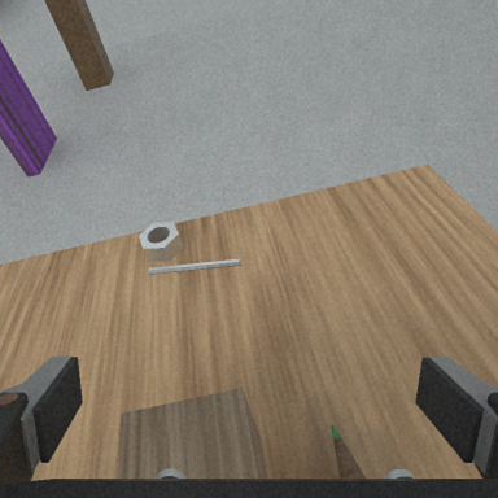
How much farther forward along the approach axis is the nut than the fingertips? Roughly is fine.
Counting only the direction the gripper points, the nut is ahead of the jaw tips by 5 inches.

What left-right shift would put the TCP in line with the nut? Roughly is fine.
The sideways correction needed to align the end effector with the nut is 2 inches to the left.

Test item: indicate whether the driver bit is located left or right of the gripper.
From the hand's current position, the driver bit is to the left.

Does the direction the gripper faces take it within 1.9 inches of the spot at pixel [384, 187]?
no

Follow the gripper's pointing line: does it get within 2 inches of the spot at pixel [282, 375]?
yes

